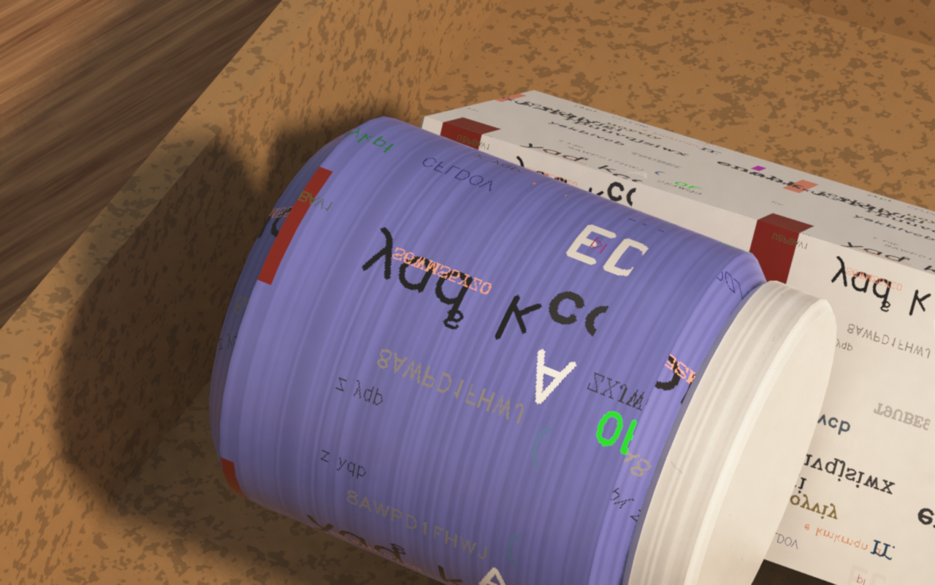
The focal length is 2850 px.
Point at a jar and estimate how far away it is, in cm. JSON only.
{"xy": [512, 374], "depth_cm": 56.1}
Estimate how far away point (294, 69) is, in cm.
72.4
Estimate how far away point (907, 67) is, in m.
0.82
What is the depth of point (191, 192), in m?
0.69
